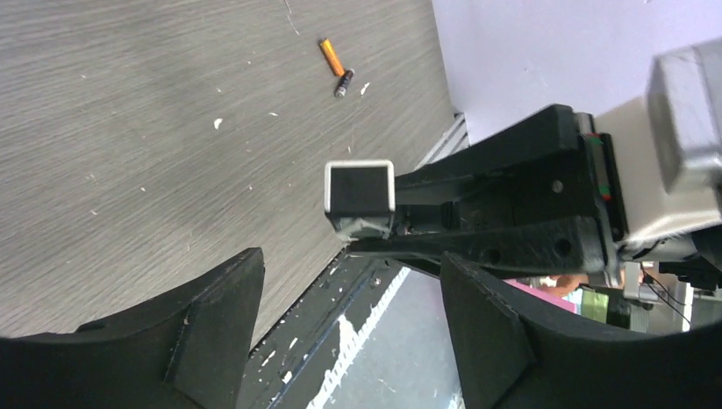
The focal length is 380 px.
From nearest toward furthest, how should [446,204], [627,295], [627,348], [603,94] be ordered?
1. [627,348]
2. [446,204]
3. [603,94]
4. [627,295]

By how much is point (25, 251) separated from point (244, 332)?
17.9cm

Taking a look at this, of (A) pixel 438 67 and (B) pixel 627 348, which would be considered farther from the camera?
(A) pixel 438 67

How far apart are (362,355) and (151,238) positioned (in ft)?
1.048

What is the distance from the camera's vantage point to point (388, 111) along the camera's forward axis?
54.3cm

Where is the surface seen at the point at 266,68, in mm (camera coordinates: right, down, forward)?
(-90, -128, 357)

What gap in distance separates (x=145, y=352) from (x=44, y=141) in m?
0.222

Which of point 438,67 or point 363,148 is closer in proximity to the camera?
point 363,148

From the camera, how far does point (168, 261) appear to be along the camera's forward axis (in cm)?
28.0

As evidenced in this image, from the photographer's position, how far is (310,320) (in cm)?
40.9

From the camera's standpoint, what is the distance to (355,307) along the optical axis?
476 mm

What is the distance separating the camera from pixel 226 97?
0.320m

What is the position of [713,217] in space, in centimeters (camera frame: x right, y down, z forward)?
(13.1, 0.5, 14.1)

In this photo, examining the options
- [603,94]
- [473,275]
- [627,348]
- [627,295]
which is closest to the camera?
[627,348]

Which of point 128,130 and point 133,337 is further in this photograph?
point 128,130

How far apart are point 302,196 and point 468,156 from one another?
23.5 cm

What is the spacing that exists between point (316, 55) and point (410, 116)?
22.4 centimetres

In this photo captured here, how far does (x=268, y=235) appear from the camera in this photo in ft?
1.185

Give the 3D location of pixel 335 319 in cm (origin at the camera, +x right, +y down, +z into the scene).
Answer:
(-3.0, 13.4, 44.3)

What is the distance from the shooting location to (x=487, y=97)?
0.737 meters

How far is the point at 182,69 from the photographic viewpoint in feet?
0.942

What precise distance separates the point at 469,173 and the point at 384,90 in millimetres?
370

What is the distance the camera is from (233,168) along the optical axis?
1.072 feet
